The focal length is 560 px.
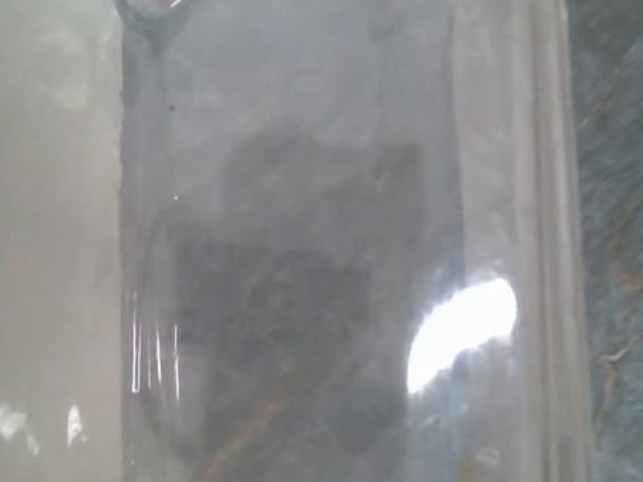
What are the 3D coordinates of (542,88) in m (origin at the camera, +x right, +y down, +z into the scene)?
(0.123, -0.085, 0.329)

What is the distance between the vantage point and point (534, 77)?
13.02 inches

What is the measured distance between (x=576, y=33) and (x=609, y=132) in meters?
0.072

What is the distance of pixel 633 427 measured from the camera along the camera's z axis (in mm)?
253

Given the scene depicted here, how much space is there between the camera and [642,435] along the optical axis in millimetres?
252

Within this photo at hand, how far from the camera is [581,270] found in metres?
0.284

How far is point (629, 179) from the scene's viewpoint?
31.6 cm

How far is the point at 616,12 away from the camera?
0.375 metres

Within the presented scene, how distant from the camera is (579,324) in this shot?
27.2 centimetres

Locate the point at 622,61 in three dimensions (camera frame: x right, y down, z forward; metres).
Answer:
(0.179, -0.107, 0.355)

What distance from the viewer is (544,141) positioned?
0.312 metres

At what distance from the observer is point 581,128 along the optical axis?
0.324 metres

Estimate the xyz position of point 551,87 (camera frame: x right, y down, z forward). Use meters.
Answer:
(0.129, -0.086, 0.331)
